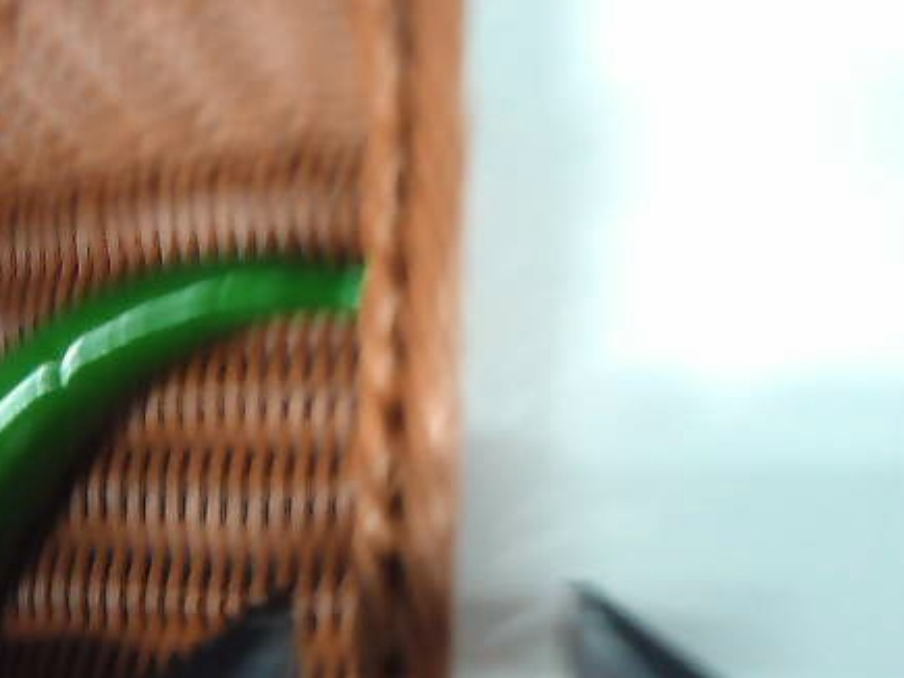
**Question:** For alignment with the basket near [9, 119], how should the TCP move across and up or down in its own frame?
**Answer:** left: 98 mm, up: 60 mm

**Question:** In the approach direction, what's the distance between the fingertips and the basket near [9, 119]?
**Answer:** approx. 114 mm

